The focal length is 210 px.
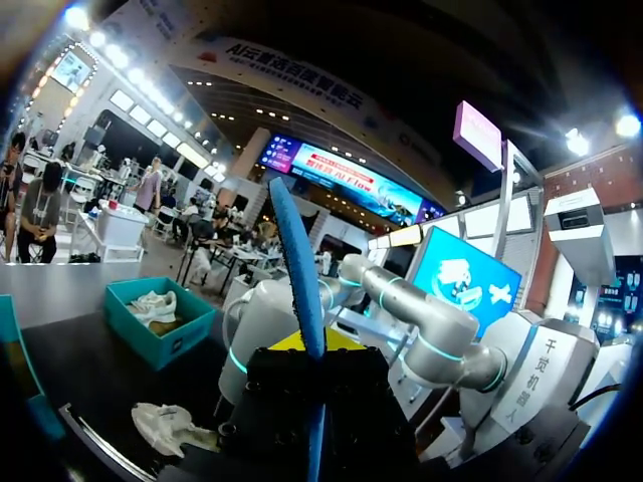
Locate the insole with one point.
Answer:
(302, 272)

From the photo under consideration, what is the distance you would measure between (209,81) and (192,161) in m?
2.540

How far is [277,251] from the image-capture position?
5.222 meters

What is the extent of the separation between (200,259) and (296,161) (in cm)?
455.1

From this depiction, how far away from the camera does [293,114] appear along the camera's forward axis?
4.946 meters

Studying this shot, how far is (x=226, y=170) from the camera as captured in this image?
6255 millimetres

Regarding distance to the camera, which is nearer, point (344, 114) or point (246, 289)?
point (246, 289)

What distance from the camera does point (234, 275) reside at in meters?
3.159

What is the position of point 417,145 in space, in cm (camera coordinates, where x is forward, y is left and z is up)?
(449.1, -244.4, 252.7)

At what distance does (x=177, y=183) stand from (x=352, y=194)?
199.75 inches

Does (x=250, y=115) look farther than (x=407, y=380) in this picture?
Yes

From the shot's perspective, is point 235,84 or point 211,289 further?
point 235,84

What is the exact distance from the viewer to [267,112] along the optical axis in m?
5.148

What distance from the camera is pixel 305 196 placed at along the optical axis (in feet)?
21.279

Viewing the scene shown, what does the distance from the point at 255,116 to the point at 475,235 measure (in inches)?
254.45

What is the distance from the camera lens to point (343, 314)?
2.274m

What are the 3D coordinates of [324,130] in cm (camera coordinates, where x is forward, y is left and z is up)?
(519.1, -11.6, 316.4)

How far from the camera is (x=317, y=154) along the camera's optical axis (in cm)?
614.6
